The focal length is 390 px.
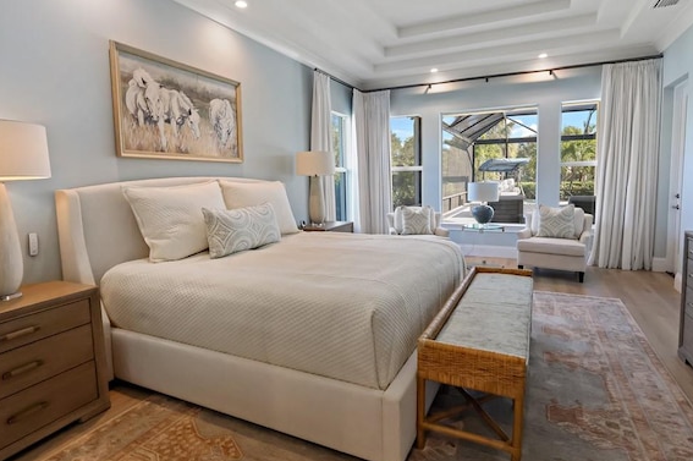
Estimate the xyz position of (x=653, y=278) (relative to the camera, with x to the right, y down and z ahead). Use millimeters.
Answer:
(3581, 555, 4350)

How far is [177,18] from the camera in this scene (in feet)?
10.5

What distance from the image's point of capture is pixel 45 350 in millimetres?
1905

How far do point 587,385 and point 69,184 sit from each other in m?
3.41

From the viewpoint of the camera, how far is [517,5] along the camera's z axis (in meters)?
4.00

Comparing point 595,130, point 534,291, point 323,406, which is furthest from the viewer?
point 595,130

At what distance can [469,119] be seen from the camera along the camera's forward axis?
6.07 meters

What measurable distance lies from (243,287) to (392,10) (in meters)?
3.59

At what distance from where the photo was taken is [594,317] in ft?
10.5

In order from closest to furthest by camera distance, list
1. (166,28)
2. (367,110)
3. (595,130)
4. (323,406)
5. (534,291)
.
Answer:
(323,406) < (166,28) < (534,291) < (595,130) < (367,110)

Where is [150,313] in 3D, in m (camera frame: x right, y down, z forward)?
(-1.08, 0.46, 2.20)

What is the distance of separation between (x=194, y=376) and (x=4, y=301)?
938 millimetres

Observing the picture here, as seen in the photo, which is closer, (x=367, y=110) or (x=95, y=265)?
(x=95, y=265)

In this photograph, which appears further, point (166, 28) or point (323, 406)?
point (166, 28)

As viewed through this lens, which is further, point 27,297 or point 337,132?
point 337,132

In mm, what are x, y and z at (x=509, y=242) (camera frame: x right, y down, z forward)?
(2470, 183, 5743)

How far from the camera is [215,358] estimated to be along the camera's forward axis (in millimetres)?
1981

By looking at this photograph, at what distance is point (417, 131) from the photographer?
6250 millimetres

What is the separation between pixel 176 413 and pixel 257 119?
293 centimetres

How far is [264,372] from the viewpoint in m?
1.83

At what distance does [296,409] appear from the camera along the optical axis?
5.81ft

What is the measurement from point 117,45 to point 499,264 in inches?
189

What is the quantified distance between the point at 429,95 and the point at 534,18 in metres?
2.03
